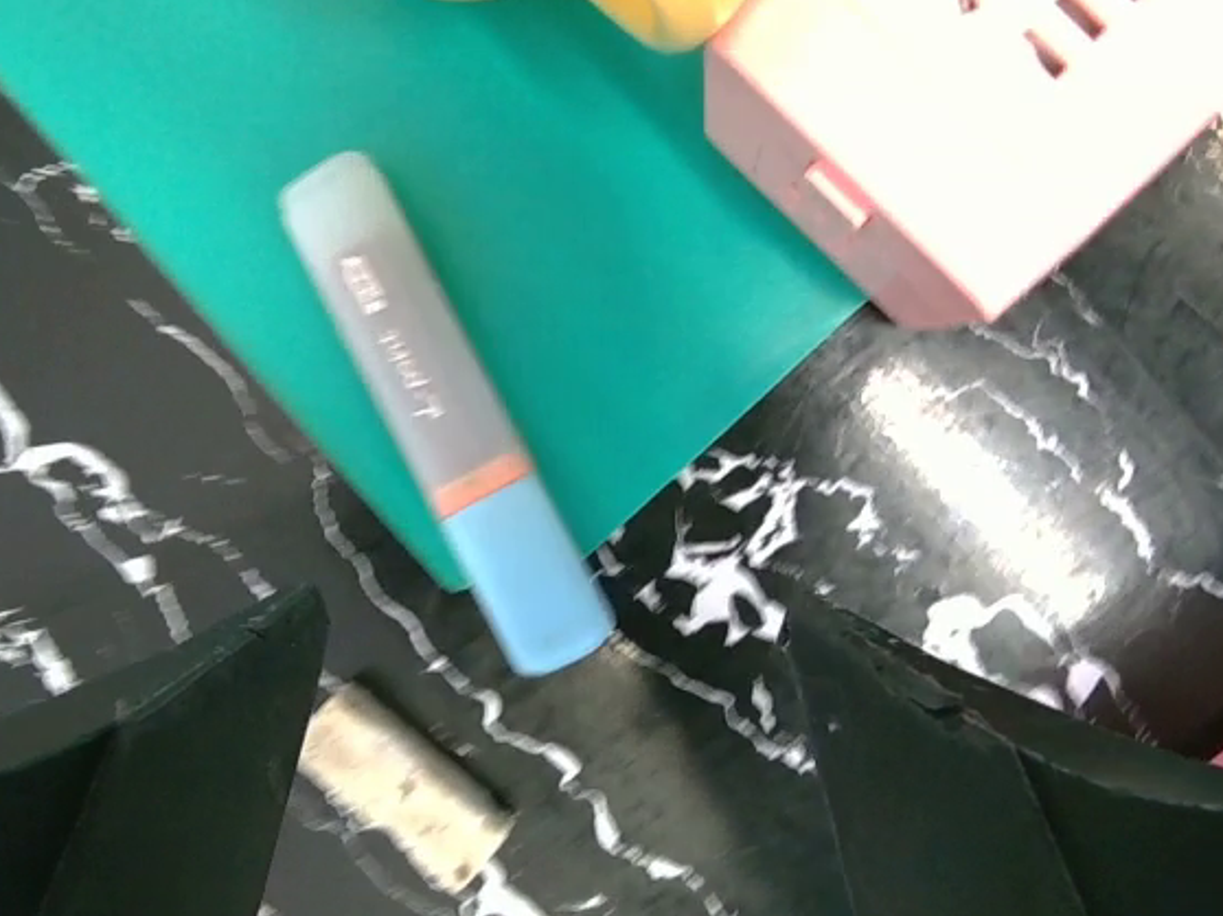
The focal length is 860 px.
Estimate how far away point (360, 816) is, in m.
0.220
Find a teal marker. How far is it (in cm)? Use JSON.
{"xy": [437, 410], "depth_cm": 17.9}
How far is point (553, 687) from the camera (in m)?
0.206
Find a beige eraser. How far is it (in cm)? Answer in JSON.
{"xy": [399, 785], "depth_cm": 20.4}
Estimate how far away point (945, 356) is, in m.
0.180
